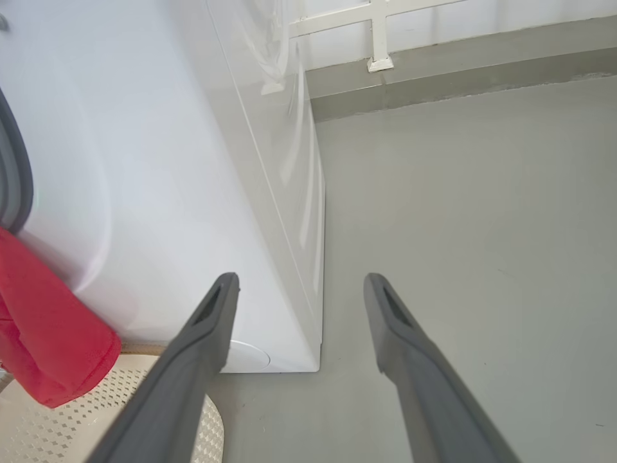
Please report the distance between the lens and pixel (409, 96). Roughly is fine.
85 centimetres

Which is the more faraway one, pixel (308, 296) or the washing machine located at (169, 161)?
pixel (308, 296)

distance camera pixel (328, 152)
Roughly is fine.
78 centimetres

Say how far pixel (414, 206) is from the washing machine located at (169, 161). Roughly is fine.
50 centimetres

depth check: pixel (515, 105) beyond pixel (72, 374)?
yes

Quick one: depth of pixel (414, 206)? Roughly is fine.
60 centimetres

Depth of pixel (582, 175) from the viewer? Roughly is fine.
57 centimetres

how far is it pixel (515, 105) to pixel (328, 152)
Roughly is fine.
45 centimetres

